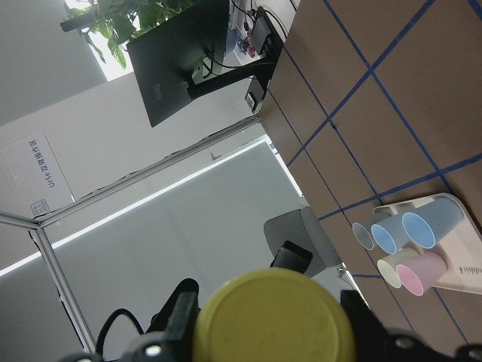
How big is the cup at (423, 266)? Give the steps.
True span ≈ 10.2 cm
Edges: (403, 285), (437, 255)
Apparent span = √((437 - 403)² + (285 - 255)²) = 45 px
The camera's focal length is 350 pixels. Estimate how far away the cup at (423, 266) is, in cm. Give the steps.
Distance from the camera = focal length · true span / apparent span = 350 · 10.2 / 45 = 79.3 cm
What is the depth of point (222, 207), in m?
2.610
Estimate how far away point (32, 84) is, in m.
2.557
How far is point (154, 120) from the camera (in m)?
1.282
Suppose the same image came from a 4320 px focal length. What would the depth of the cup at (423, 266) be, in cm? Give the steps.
Distance from the camera = focal length · true span / apparent span = 4320 · 10.2 / 45 = 979.2 cm
